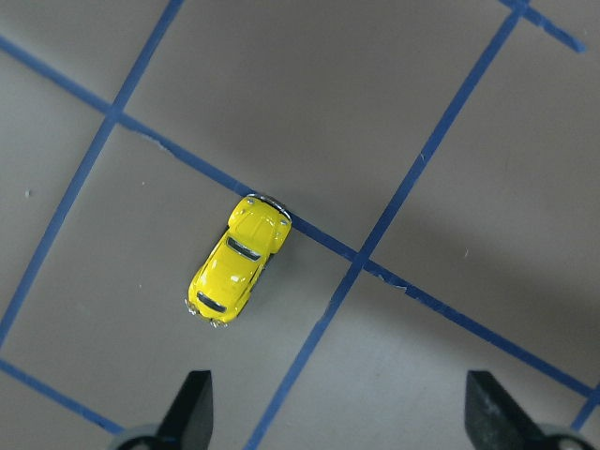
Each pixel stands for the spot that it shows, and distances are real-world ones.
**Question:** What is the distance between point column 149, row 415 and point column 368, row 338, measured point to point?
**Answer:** 19.3 cm

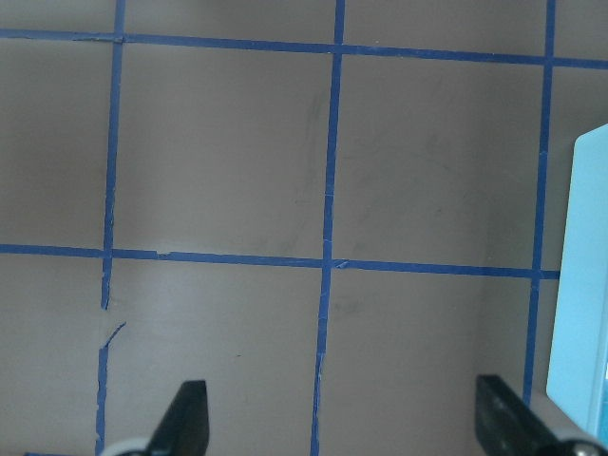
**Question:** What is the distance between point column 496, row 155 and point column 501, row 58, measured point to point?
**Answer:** 10.8 cm

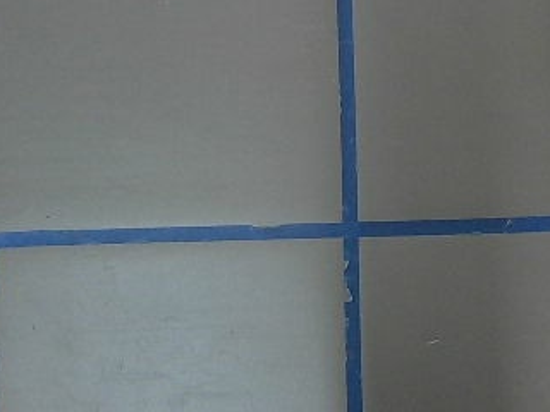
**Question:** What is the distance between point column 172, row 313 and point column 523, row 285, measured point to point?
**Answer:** 22.8 cm

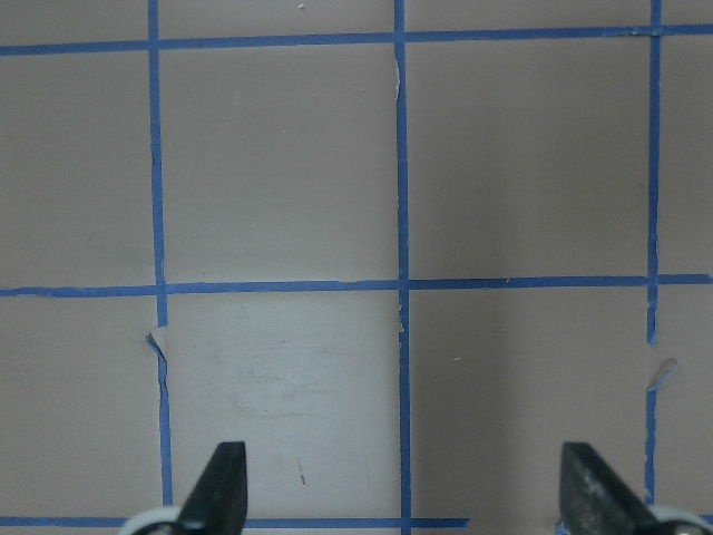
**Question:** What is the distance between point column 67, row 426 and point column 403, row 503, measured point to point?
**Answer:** 35.1 cm

